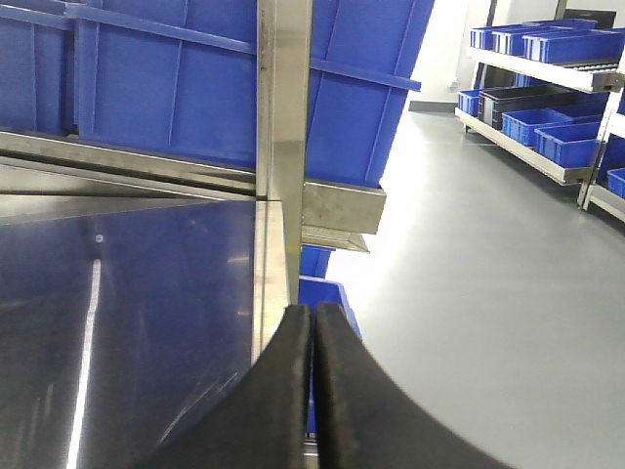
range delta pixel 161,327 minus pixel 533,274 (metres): -1.76
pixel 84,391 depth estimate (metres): 0.32
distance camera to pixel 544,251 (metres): 2.36
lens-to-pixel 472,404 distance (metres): 1.40
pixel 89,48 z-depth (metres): 0.63
